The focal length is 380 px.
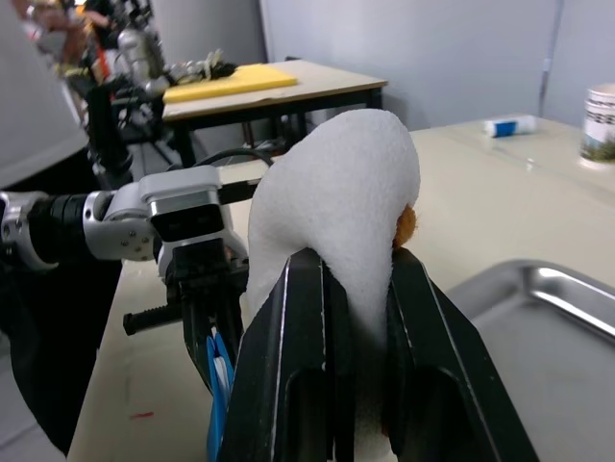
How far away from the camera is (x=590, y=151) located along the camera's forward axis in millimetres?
610

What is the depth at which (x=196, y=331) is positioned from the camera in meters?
0.218

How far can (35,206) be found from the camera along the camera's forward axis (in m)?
0.306

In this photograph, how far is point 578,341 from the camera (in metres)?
0.290

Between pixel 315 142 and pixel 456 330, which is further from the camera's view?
pixel 315 142

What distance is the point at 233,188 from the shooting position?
25.1 cm

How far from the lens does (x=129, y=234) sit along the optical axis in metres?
0.308

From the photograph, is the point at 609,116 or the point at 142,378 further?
the point at 609,116

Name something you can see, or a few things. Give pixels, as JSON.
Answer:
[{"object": "yellow board", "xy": [226, 81]}]

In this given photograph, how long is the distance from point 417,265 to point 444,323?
14mm

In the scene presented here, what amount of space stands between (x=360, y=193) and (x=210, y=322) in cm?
18.2

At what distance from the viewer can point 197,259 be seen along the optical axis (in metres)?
0.246

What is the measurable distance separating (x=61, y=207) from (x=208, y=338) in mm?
187

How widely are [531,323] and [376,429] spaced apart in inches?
11.58

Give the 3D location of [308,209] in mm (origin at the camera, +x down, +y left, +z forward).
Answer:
(-4, -1, 82)

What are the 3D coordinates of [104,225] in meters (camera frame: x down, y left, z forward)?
(-0.002, 0.163, 0.302)

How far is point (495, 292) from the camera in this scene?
12.73 inches

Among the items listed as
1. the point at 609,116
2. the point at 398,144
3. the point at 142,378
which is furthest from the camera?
the point at 609,116
